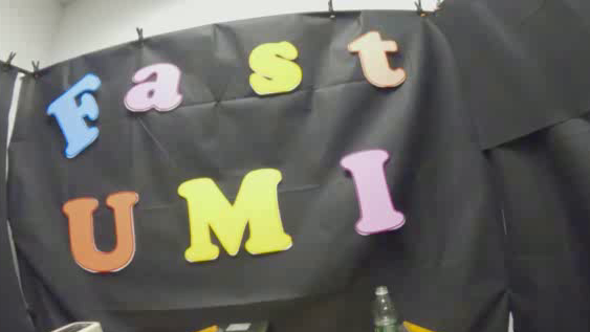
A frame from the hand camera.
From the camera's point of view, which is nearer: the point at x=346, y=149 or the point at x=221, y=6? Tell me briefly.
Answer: The point at x=346, y=149, by the look of it.
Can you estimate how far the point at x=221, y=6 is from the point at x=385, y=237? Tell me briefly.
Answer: It comes to 165.9 centimetres.
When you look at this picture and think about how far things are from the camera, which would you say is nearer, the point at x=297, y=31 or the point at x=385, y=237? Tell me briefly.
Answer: The point at x=385, y=237 is the nearer one.
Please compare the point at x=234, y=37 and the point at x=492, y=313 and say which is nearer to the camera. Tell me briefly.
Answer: The point at x=492, y=313 is in front.
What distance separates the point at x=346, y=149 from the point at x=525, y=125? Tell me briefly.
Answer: ~60.0 centimetres
